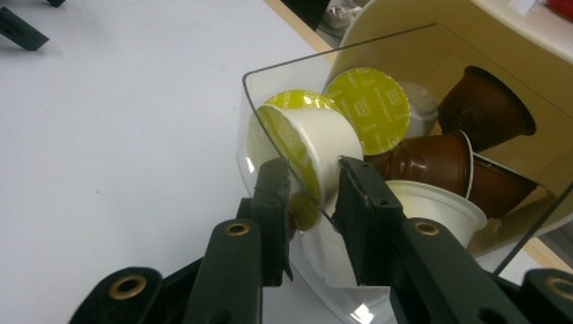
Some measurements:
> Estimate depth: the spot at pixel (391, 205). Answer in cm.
7.4
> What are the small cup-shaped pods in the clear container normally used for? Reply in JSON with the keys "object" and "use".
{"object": "pod", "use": "making a hot drink, such as coffee, in a pod machine"}
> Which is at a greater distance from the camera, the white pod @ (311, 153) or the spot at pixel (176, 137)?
spot at pixel (176, 137)
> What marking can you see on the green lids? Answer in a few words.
Small, pale printed markings
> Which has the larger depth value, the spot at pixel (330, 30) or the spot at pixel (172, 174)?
spot at pixel (330, 30)
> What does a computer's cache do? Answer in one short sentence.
It keeps frequently used data close at hand so it can be accessed faster.
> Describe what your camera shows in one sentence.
My dark gripper fingers are reaching around a white pod with a green lid at the edge of a clear container holding more white and brown pods, beside a pale tabletop.
